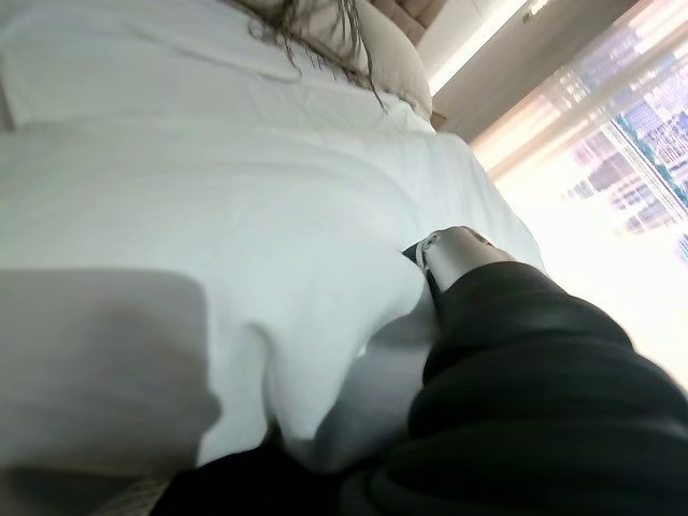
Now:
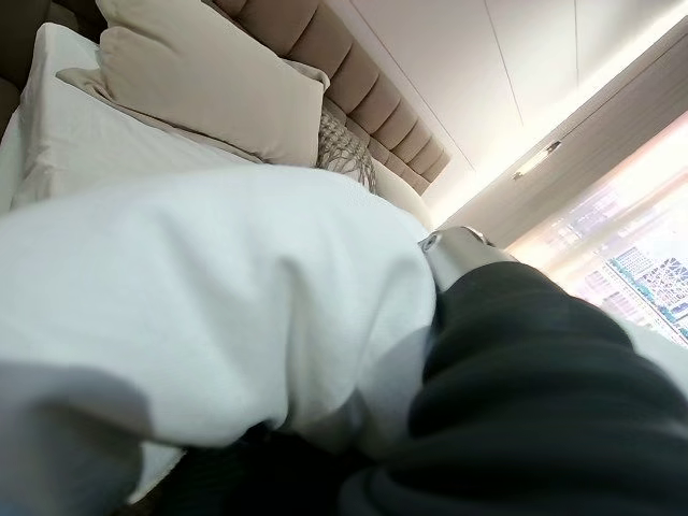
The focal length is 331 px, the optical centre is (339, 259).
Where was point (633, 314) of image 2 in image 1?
[630, 174]
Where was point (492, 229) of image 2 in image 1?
[496, 90]
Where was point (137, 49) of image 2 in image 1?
out of view
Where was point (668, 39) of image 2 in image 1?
out of view
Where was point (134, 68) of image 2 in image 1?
out of view
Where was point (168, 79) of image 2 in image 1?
out of view
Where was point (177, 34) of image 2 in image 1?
out of view
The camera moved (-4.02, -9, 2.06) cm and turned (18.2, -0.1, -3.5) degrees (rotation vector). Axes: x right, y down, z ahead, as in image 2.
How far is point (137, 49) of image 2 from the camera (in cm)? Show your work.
Same point in image 1: out of view, so can't triangulate
Depth ~ 68.3 cm
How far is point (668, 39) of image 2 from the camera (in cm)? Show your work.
Same point in image 1: out of view, so can't triangulate
Depth ~ 171.2 cm
